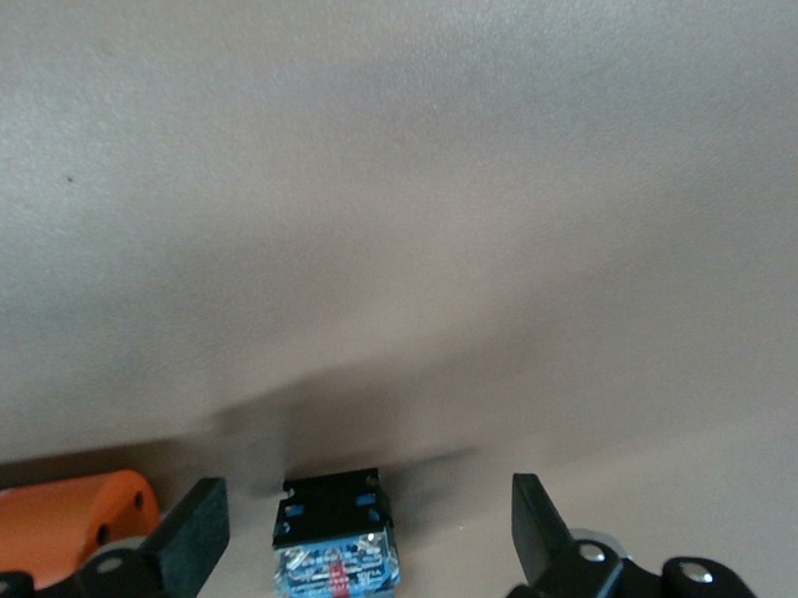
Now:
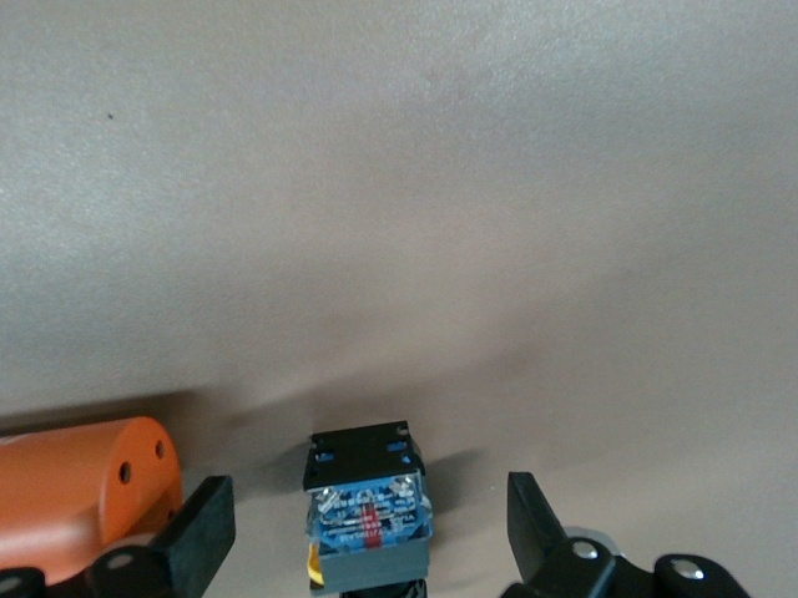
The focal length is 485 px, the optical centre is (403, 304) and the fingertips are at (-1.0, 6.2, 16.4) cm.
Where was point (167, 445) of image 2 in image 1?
[147, 493]
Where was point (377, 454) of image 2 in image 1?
[346, 509]
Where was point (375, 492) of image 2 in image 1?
[342, 550]
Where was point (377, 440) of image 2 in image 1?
[347, 492]
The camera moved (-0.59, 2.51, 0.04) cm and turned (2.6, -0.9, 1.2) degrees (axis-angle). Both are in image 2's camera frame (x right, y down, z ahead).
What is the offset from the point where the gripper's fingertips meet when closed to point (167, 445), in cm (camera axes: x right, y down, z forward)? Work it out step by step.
Same point in image 1: (147, 493)
Lens distortion: small
Without the rotation = (147, 493) rotated by (-2.6, 0.9, -1.2) degrees = (156, 523)
Parallax in y = 523 − 445 = 78 px
Pixels from centre = 523 − 304 = 219 px
Depth = (focal length × move down − pixels from centre × move ahead) ÷ parallax = (485 × 2.51 − 219 × 0.04) ÷ 78 = (1217.35 − 8.76) ÷ 78 = 1208.59 ÷ 78 = 15.5 cm
Right of the camera = (x − centre x) × depth ÷ focal length = (167 − 403) × 15.5 ÷ 485 = -7.5 cm
Down from the camera = (y − centre y) × depth ÷ focal length = (445 − 304) × 15.5 ÷ 485 = 4.5 cm
Offset = (right, down, depth) − fingertips = (-7.5, 4.5, 15.5) − (-1.0, 6.2, 16.4) = (-6.5, -1.7, -0.9) cm
Between the fingers? no
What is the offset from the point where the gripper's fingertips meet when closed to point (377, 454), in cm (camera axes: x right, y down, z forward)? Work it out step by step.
Same point in image 1: (346, 509)
Lens distortion: small
Without the rotation = (346, 509) rotated by (-2.6, 0.9, -1.2) degrees = (357, 536)
Parallax in y = 536 − 454 = 82 px
Pixels from centre = 536 − 304 = 232 px
Depth = (focal length × move down − pixels from centre × move ahead) ÷ parallax = (485 × 2.51 − 232 × 0.04) ÷ 82 = (1217.35 − 9.28) ÷ 82 = 1208.07 ÷ 82 = 14.7 cm
Right of the camera = (x − centre x) × depth ÷ focal length = (377 − 403) × 14.7 ÷ 485 = -0.8 cm
Down from the camera = (y − centre y) × depth ÷ focal length = (454 − 304) × 14.7 ÷ 485 = 4.5 cm
Offset = (right, down, depth) − fingertips = (-0.8, 4.5, 14.7) − (-1.0, 6.2, 16.4) = (0.2, -1.7, -1.7) cm
Between the fingers? maybe
